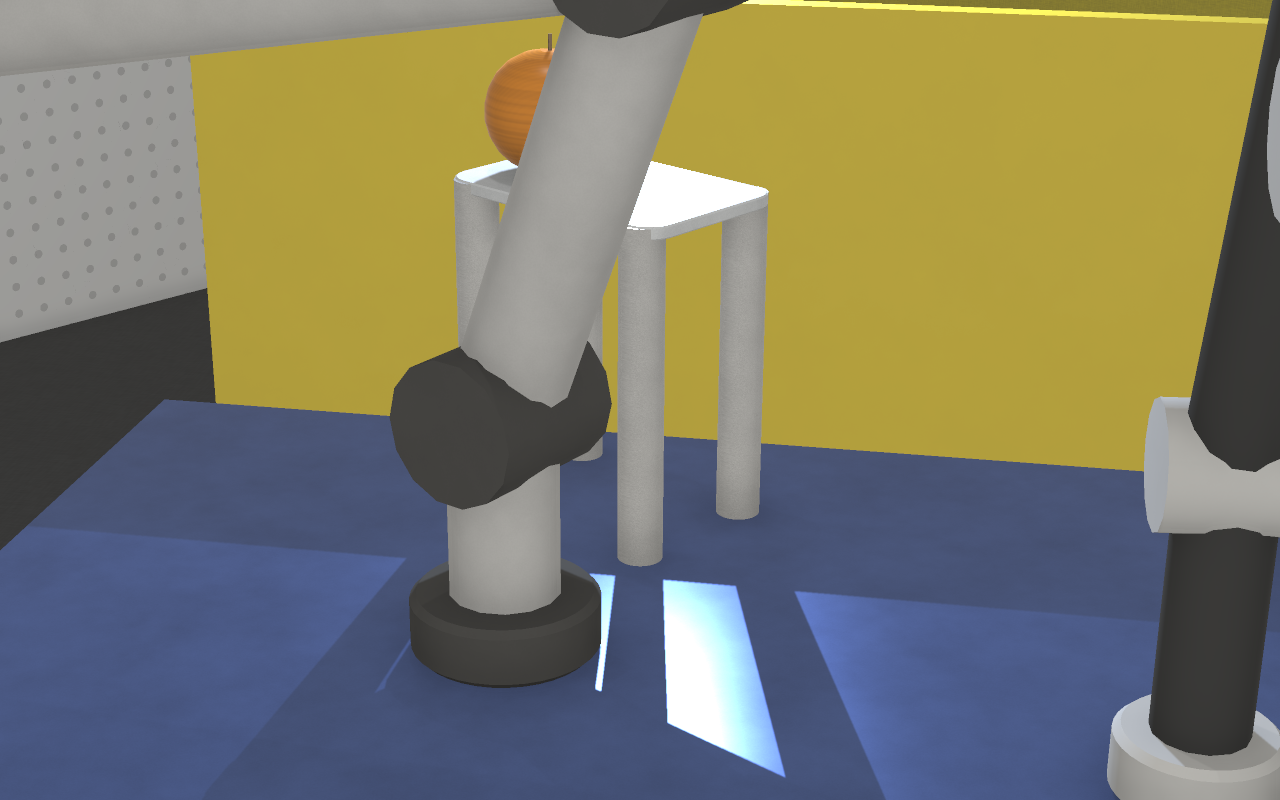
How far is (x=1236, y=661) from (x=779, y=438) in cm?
63.2

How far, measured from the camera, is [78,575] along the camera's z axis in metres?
1.238

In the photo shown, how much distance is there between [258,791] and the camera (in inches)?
39.98

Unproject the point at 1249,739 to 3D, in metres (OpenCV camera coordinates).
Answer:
(0.295, 0.164, 0.996)

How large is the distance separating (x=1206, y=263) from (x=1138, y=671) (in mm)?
430

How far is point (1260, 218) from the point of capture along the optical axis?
84.3 centimetres

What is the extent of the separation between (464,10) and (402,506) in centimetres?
45.0

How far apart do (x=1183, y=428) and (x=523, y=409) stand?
0.333 metres

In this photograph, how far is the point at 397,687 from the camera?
1113mm

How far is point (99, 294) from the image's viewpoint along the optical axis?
13.227 feet

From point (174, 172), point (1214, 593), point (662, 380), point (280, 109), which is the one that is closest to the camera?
point (1214, 593)

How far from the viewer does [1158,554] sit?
4.178 ft

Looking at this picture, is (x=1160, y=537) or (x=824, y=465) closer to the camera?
(x=1160, y=537)

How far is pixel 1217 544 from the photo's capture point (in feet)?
3.107

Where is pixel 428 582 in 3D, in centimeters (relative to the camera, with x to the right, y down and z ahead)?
(-11.9, 10.2, 115.3)

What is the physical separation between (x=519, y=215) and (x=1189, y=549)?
36.0 cm

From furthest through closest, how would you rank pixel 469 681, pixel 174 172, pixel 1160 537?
pixel 174 172 → pixel 1160 537 → pixel 469 681

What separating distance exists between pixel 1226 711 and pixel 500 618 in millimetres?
381

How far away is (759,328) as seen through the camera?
127.6 centimetres

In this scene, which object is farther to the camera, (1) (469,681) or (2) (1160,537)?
(2) (1160,537)

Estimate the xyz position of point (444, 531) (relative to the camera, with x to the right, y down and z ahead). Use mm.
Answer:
(-123, 83, 1299)

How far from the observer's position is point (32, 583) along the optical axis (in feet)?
4.026

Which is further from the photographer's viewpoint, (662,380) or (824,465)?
(824,465)
